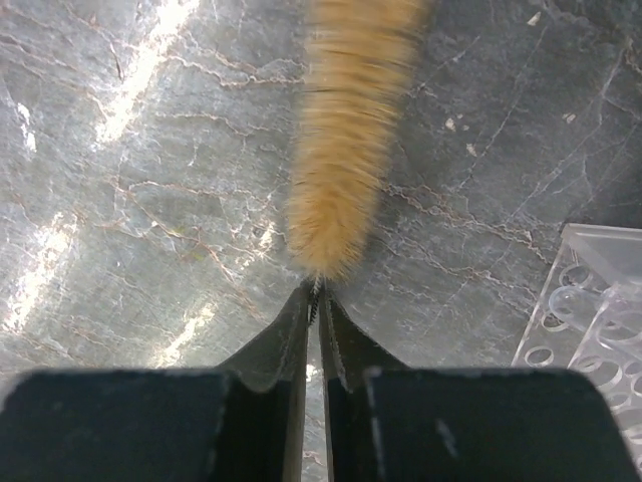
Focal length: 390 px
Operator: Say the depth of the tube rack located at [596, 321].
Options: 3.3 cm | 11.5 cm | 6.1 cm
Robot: 11.5 cm
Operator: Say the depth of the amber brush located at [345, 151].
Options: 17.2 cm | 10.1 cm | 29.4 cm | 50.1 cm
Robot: 10.1 cm
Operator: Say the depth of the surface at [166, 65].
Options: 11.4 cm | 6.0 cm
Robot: 11.4 cm
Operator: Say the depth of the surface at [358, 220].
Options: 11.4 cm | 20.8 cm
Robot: 11.4 cm
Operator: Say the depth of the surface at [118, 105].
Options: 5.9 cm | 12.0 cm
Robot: 12.0 cm
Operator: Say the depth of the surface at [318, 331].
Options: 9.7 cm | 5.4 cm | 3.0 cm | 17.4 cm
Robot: 9.7 cm
